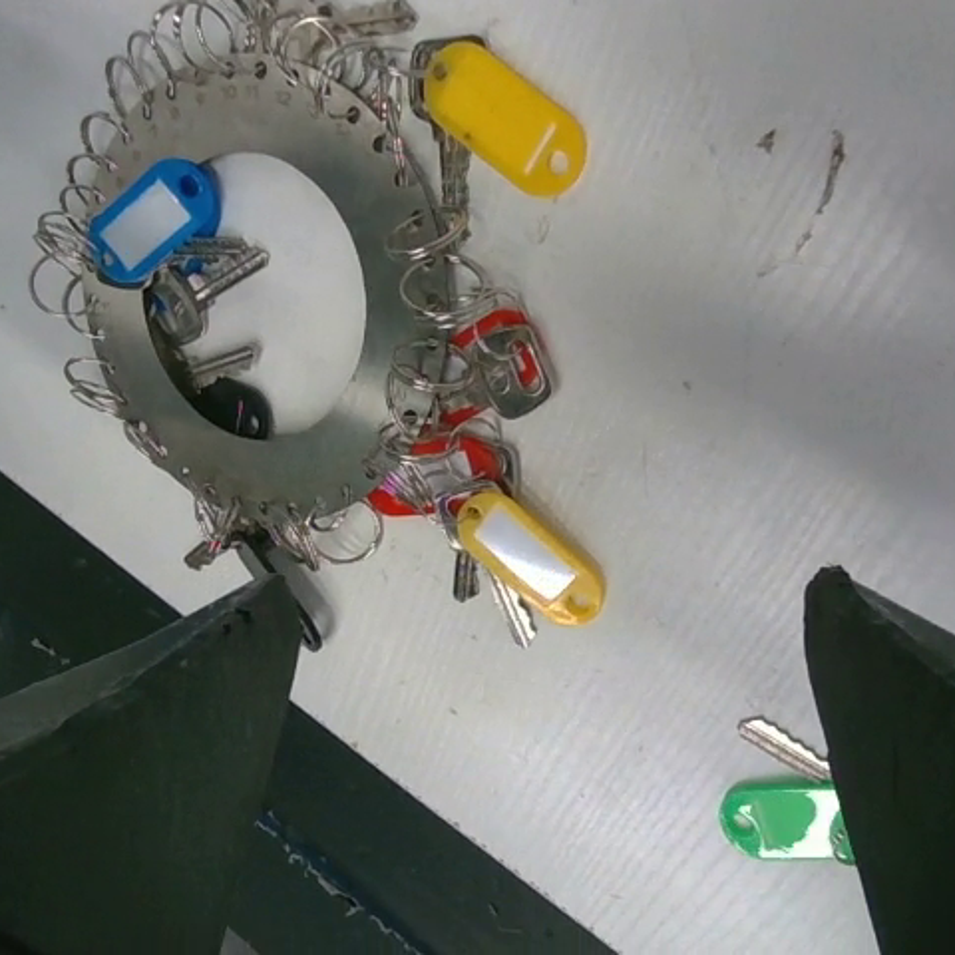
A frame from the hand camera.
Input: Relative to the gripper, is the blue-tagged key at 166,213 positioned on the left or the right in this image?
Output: left
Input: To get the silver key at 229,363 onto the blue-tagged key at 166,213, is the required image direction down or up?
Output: up
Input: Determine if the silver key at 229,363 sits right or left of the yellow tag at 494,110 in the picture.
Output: left
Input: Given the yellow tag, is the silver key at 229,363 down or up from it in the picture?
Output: down
